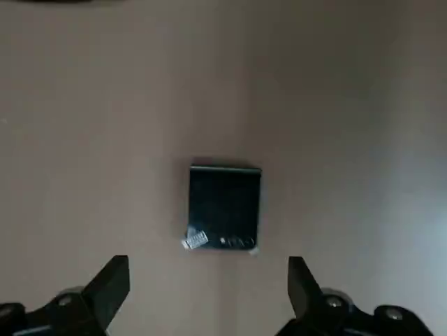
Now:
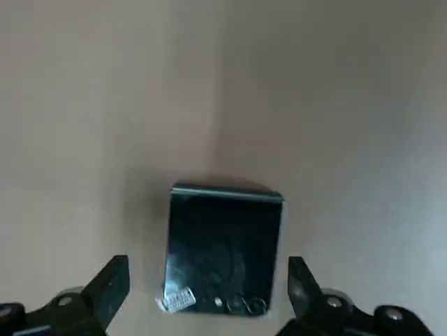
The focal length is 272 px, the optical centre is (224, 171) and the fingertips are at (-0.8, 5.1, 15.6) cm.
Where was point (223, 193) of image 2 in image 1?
[223, 168]
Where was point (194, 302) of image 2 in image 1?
[207, 240]
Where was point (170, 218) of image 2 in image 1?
[189, 186]
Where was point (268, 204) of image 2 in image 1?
[252, 175]
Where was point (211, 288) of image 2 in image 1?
[218, 231]
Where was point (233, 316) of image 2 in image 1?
[233, 249]
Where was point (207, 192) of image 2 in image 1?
[213, 168]
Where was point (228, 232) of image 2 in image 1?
[227, 194]
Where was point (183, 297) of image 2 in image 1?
[199, 237]
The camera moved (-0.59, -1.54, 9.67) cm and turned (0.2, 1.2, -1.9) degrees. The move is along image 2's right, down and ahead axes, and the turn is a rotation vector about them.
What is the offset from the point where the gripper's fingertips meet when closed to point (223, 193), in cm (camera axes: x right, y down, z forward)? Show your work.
Same point in image 1: (223, 168)
Lens distortion: small
Without the rotation = (223, 168) rotated by (-0.2, -1.2, 1.9) degrees = (217, 169)
Disparity in y = 169 − 193 = -24 px
Pixels from centre = 169 − 171 = -2 px
Depth = (focal length × move down − pixels from centre × move ahead) / disparity = (272 × (-1.54) − (-2) × 9.67) / (-24) = (-418.88 − (-19.34)) / (-24) = -399.54 / (-24) = 16.6 cm
Right of the camera = (x − centre x) × depth / focal length = (223 − 224) × 16.6 / 272 = -0.1 cm
Down from the camera = (y − centre y) × depth / focal length = (193 − 171) × 16.6 / 272 = 1.3 cm
From the fingertips = (right, down, depth) − fingertips = (-0.1, 1.3, 16.6) − (-0.8, 5.1, 15.6) = (0.7, -3.8, 1.0) cm
Between the fingers? no
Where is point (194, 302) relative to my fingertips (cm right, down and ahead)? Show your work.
Same point in image 1: (207, 240)
Lens distortion: small
Without the rotation = (207, 240) rotated by (-0.2, -1.2, 1.9) degrees = (199, 240)
Disparity in y = 240 − 302 = -62 px
Pixels from centre = 240 − 171 = 69 px
Depth = (focal length × move down − pixels from centre × move ahead) / disparity = (272 × (-1.54) − 69 × 9.67) / (-62) = (-418.88 − 667.23) / (-62) = -1086.11 / (-62) = 17.5 cm
Right of the camera = (x − centre x) × depth / focal length = (194 − 224) × 17.5 / 272 = -1.9 cm
Down from the camera = (y − centre y) × depth / focal length = (302 − 171) × 17.5 / 272 = 8.4 cm
From the fingertips = (right, down, depth) − fingertips = (-1.9, 8.4, 17.5) − (-0.8, 5.1, 15.6) = (-1.1, 3.3, 1.9) cm
Between the fingers? no
